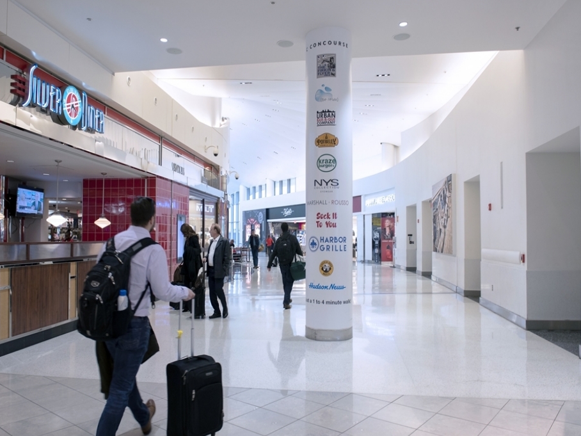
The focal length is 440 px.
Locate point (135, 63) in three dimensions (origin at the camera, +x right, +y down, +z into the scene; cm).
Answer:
(-272, -271, 775)

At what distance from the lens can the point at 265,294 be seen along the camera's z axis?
10289 millimetres

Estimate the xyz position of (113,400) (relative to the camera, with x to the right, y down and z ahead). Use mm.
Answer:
(-1063, 1096, 2650)

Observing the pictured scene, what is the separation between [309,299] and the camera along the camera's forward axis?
6082 millimetres

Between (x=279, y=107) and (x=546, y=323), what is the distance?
475 inches

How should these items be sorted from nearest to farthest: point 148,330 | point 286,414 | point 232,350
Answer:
point 148,330 → point 286,414 → point 232,350

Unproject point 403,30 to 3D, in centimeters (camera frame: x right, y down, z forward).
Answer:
(164, -273, 642)

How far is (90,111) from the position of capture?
752 centimetres

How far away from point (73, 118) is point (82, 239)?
400cm

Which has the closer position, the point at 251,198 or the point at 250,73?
the point at 250,73

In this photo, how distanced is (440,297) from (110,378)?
8.51m

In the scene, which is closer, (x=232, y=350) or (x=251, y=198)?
(x=232, y=350)

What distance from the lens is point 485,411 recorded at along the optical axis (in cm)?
353

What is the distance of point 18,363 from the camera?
487cm

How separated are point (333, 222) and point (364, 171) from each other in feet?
70.7

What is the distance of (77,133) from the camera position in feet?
23.0

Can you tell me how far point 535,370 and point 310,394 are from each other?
8.28ft

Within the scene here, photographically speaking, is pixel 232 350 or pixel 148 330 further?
pixel 232 350

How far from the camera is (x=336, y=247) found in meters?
6.00

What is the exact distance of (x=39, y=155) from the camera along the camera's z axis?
743 cm

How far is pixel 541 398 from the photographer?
151 inches

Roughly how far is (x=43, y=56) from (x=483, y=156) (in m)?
7.78

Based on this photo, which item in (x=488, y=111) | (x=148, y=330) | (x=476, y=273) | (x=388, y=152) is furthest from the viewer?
(x=388, y=152)
